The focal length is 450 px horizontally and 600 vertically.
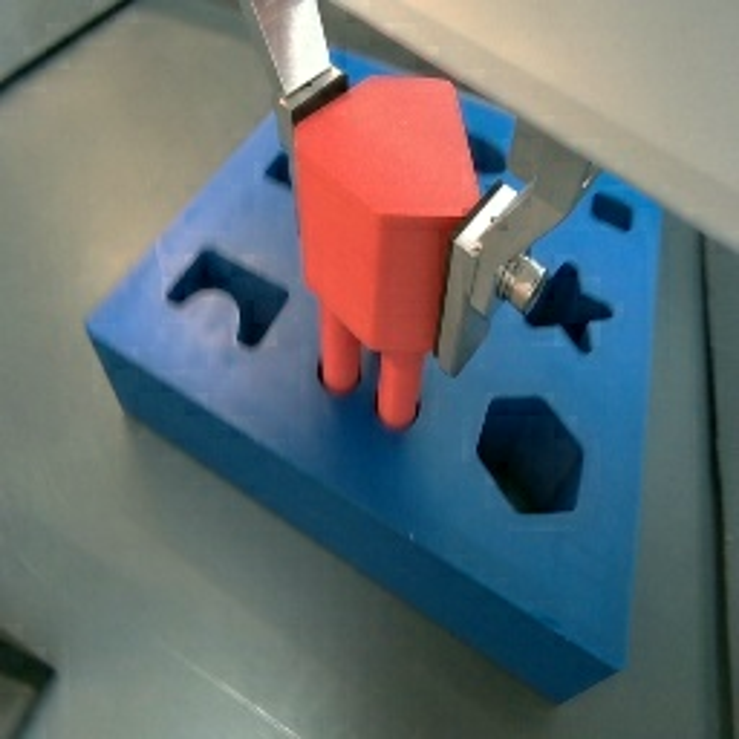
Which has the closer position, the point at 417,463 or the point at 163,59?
the point at 417,463

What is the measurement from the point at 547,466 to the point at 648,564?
62 millimetres

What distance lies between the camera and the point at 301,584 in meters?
0.19

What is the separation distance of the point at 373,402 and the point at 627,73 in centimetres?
12.8

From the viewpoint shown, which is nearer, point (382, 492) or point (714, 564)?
point (382, 492)

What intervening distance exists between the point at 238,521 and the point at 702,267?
12.65 inches

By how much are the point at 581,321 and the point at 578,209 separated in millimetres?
55

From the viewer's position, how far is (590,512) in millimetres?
164

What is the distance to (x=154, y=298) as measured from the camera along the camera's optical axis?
0.20 metres

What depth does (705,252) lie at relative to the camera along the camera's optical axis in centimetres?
30.3

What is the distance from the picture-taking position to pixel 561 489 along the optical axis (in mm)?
188

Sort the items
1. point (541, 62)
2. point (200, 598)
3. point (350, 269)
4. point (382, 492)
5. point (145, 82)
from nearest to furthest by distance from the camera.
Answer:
point (541, 62) < point (350, 269) < point (382, 492) < point (200, 598) < point (145, 82)

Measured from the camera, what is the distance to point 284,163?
0.26m

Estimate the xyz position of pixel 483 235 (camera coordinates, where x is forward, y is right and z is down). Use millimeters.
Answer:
(102, 28, -23)

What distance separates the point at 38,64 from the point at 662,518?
1.678ft

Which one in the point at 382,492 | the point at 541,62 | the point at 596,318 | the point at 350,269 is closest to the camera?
the point at 541,62

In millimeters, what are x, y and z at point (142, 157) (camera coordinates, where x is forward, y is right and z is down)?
(328, -160, -117)

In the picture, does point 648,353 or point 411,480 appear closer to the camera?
point 411,480

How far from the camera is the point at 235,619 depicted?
7.32 inches

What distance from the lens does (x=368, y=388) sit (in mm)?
183

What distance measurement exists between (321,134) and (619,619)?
0.484 feet

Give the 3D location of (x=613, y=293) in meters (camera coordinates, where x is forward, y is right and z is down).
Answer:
(0.218, 0.123, -0.028)

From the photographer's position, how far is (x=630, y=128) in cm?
6.6
